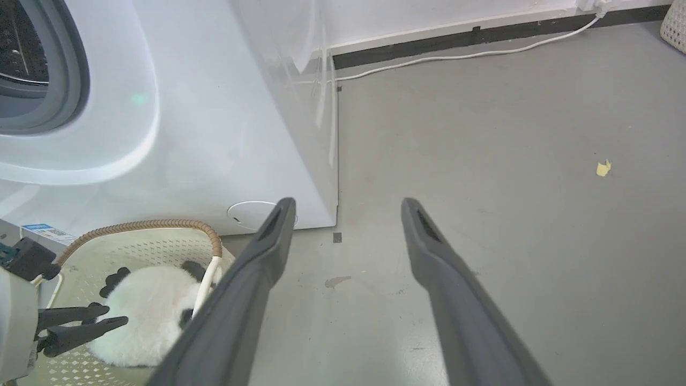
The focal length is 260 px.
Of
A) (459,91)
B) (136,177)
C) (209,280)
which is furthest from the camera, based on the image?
(459,91)

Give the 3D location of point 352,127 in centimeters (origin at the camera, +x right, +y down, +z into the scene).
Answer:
(3.1, -15.4, 64.8)

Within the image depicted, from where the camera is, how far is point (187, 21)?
0.603 feet

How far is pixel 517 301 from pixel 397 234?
0.207 metres

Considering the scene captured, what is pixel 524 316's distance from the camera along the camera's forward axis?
373 millimetres

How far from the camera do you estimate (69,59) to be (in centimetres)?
22.5

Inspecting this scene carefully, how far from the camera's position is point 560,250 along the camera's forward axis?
41.2 cm

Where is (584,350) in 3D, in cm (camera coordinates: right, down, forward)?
(33.5, 22.0, 33.6)

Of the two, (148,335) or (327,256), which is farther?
(327,256)

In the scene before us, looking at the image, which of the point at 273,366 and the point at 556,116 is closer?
the point at 273,366

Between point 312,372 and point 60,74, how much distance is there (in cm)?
46.9

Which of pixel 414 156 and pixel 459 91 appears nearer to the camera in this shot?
pixel 414 156

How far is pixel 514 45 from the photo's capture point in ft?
2.227

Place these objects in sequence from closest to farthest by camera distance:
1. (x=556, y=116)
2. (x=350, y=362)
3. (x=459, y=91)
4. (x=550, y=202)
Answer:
(x=350, y=362)
(x=550, y=202)
(x=556, y=116)
(x=459, y=91)

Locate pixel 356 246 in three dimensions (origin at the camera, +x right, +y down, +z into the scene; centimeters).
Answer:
(3.0, 10.5, 48.3)

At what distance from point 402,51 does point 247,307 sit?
0.821m

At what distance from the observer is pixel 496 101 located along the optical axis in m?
0.600

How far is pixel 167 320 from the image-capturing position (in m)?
0.359

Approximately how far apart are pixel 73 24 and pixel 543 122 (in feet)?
2.429

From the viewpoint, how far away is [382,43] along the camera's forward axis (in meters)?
0.723

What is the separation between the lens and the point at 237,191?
371 mm

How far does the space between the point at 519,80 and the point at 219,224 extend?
2.432 ft

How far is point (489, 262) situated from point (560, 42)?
2.150 ft
